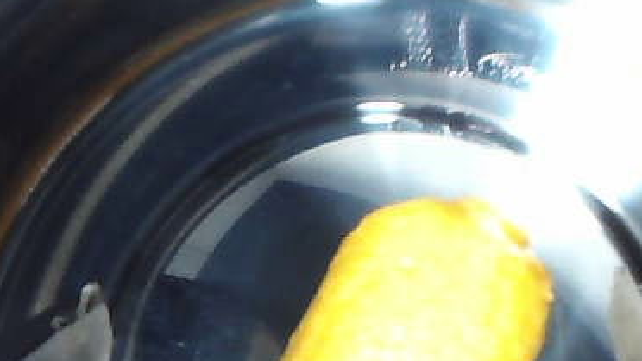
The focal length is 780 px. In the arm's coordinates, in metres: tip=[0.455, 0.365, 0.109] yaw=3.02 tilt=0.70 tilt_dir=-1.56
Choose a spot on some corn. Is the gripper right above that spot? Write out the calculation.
Corn: pixel (418, 334)
Going straight down, the gripper lands at: (365, 308)
Error right in the picture ≈ 0.010 m
Error up in the picture ≈ -0.005 m
Picture right, in the arm's axes = (cos(yaw), sin(yaw)) = (cos(3.02), sin(3.02)) = (-0.993, 0.121)
Picture up, in the arm's axes = (-sin(yaw), cos(yaw)) = (-0.121, -0.993)
Move = error right · picture right + error up · picture up = 0.010 · (-0.993, 0.121) + (-0.005) · (-0.121, -0.993) = (-0.009, 0.006) m
Target = tip + move = (0.455, 0.365) + (-0.009, 0.006) = (0.446, 0.371) m
Distance to move = √((-0.009)² + 0.006²) = 0.011 m
Lined up (within 0.02 m)? 0.011 < 0.02, so yes
